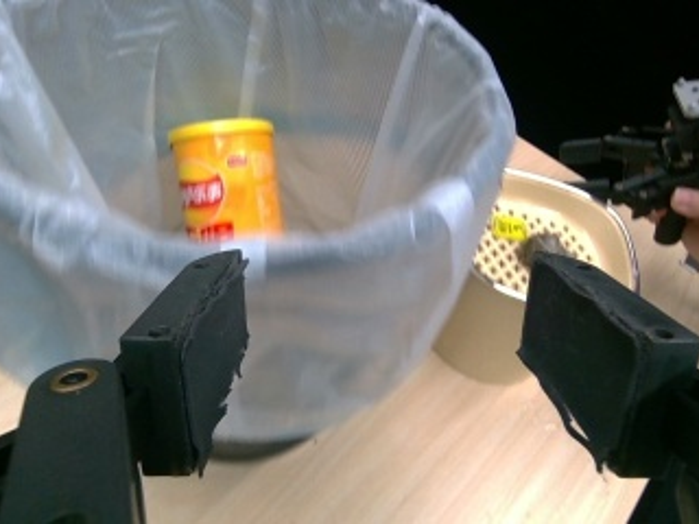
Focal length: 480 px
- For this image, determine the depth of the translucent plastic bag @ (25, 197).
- The translucent plastic bag @ (25, 197) lies at roughly 14 cm from the camera.
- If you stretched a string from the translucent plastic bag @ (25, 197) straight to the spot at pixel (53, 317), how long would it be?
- In the real scene, the translucent plastic bag @ (25, 197) and the spot at pixel (53, 317) are separated by 5 cm, point to point.
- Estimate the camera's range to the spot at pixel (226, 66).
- In camera coordinates, the spot at pixel (226, 66) has a depth of 31 cm.
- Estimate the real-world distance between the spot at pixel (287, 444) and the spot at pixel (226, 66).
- As the crow flies, the spot at pixel (287, 444) to the spot at pixel (226, 66) is 28 cm.
